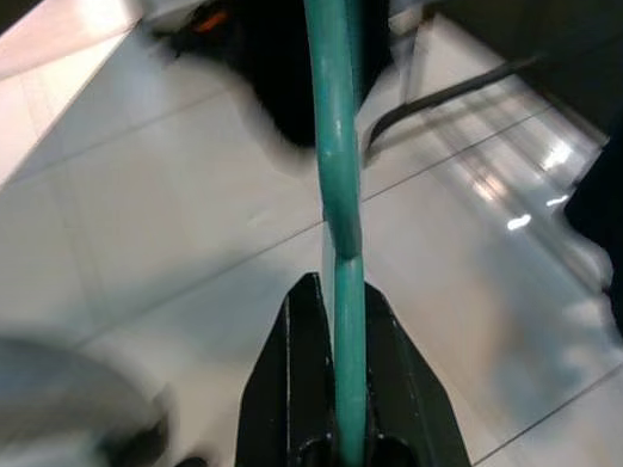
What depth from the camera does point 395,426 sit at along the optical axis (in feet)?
0.222

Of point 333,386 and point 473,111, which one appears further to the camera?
point 473,111

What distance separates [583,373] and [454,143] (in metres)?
0.512

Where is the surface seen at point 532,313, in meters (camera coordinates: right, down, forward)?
(0.389, 0.140, 0.863)

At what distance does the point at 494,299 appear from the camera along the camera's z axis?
0.873 meters

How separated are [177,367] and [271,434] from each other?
0.782 meters

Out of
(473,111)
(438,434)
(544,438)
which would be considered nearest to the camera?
(438,434)

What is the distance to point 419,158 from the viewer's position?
1.035 meters

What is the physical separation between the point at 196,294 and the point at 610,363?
28.24 inches

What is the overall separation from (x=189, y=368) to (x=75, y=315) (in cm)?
24.2

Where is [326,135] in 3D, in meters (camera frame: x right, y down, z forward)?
(0.002, -0.014, 0.069)

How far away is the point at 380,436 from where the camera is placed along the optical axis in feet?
0.225

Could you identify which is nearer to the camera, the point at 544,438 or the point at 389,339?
the point at 389,339

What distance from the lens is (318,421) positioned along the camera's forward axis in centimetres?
7.0

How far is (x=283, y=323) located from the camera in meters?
0.086

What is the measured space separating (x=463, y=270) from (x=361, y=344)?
0.871 meters

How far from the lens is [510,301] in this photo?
2.859ft

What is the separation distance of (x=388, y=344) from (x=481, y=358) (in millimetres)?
820

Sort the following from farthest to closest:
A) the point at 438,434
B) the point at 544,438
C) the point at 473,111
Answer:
1. the point at 473,111
2. the point at 544,438
3. the point at 438,434

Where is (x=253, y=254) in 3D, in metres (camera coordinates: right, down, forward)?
(-0.108, 0.039, 0.894)

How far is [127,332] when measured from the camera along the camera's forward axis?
823 millimetres

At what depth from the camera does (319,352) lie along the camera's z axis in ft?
0.252
